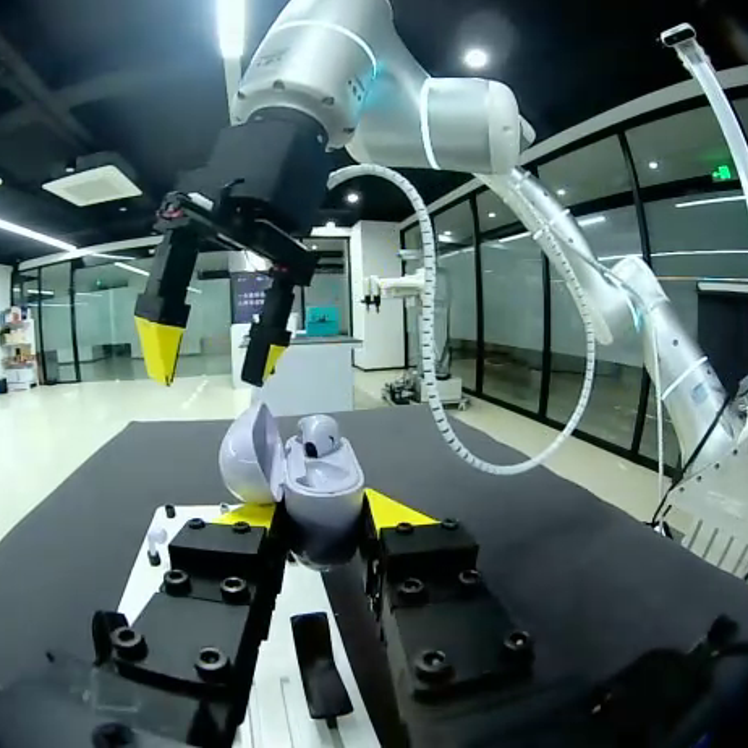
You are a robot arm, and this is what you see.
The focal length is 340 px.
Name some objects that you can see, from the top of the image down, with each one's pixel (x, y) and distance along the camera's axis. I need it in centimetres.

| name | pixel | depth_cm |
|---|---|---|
| teal box | [321, 321] | 306.8 |
| white reception desk | [314, 374] | 254.8 |
| white wireless earbud | [319, 434] | 11.3 |

